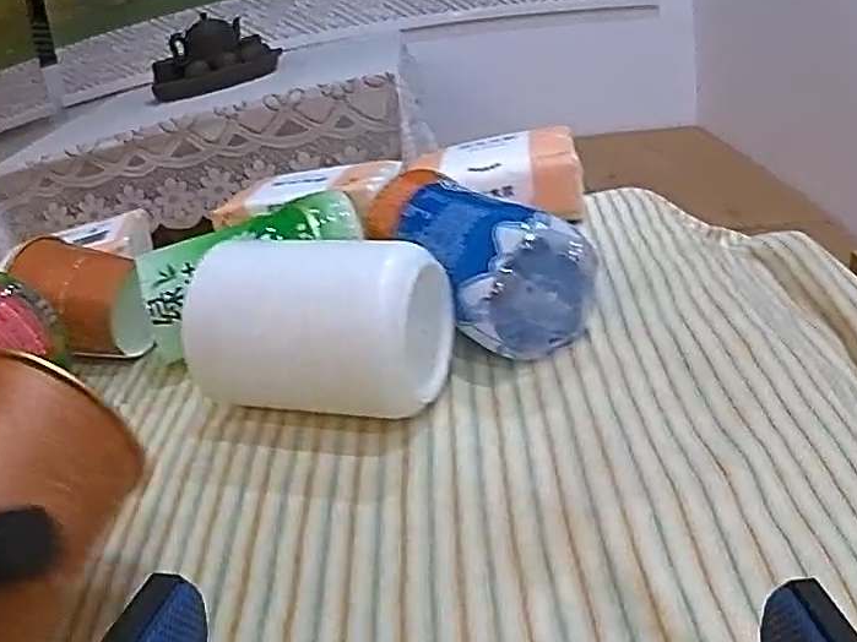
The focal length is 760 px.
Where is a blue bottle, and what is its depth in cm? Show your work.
Position in the image: (515, 271)
Opposite edges: (457, 326), (504, 199)
Size in pixels = √((504 - 457)² + (326 - 199)²) = 135 px
Actual size ≈ 6.0 cm
Depth = focal length · actual size / size in pixels = 760 · 6.0 / 135 = 33.8 cm
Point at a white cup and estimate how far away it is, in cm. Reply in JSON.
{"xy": [319, 326], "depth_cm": 28.3}
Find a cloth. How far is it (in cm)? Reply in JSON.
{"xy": [540, 567], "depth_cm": 23.5}
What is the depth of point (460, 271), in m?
0.32
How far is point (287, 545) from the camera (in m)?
0.26
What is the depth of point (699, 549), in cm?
22.9
